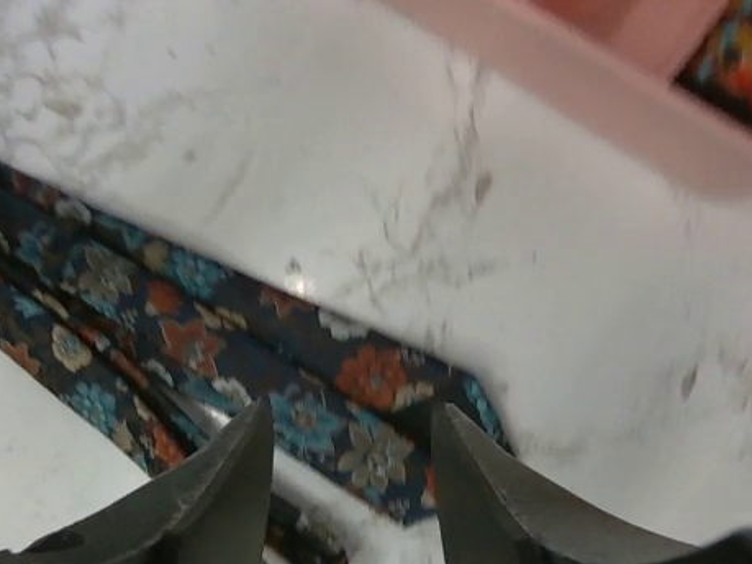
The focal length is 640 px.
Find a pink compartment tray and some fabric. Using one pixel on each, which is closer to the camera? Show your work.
Pink compartment tray: pixel (593, 20), depth ~ 29.6 cm
Fabric: pixel (130, 323), depth ~ 32.8 cm
Compare the depths: 29.6 < 32.8
Closer: pink compartment tray
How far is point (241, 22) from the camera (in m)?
0.340
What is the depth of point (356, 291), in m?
0.317
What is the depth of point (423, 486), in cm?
28.5
